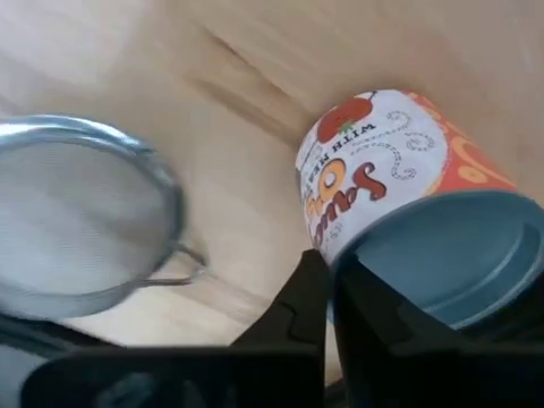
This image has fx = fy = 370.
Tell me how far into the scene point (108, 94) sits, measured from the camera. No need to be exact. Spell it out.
Thirteen centimetres.
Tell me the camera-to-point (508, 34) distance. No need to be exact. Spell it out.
Eleven centimetres.
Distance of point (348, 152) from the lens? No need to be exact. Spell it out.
Ten centimetres.
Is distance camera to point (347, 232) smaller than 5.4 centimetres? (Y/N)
N.
